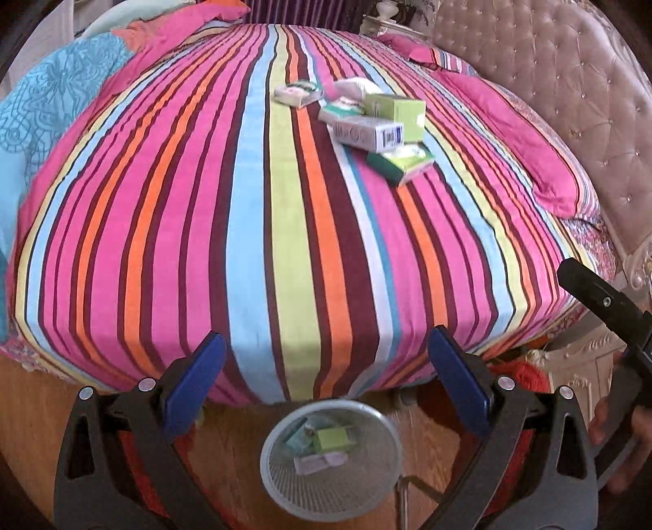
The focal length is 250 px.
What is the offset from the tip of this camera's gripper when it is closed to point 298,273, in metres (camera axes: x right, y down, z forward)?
(-0.021, -0.028, 0.068)

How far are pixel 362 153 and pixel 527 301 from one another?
29.2 cm

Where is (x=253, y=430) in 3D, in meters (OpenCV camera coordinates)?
(-0.179, 0.415, 0.509)

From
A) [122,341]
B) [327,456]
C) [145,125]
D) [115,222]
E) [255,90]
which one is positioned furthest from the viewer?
[327,456]

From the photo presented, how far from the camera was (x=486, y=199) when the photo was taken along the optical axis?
1.022ft

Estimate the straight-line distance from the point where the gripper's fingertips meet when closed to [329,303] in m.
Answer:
0.065

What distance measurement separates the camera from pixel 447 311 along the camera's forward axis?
0.703 ft

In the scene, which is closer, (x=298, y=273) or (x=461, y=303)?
(x=298, y=273)

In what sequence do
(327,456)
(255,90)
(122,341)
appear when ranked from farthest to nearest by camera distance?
(327,456)
(255,90)
(122,341)

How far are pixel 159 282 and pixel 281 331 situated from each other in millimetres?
109

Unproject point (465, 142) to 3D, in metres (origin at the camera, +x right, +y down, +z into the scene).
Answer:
(0.280, -0.245, 0.399)

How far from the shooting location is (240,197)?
22.0 centimetres

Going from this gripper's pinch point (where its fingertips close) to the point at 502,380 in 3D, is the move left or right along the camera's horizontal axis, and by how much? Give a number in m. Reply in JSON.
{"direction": "right", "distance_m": 0.061}

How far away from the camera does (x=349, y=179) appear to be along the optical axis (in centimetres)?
26.1

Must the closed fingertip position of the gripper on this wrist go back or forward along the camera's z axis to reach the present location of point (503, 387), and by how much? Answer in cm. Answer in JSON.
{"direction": "back", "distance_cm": 7.0}

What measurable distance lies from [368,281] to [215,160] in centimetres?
20.6

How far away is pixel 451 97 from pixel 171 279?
83.9 centimetres

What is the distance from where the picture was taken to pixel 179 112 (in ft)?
0.919

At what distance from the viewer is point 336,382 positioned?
10.19 inches

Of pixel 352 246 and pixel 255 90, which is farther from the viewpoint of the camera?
pixel 255 90

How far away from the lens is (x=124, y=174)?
0.208 m

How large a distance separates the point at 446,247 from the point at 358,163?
14.1cm

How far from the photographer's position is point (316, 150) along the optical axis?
0.910 feet

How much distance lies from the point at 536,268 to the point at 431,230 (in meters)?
0.201

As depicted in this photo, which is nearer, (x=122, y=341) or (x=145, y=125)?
(x=122, y=341)

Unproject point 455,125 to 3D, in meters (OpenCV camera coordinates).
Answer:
(0.291, -0.310, 0.441)

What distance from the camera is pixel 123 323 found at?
0.499 feet
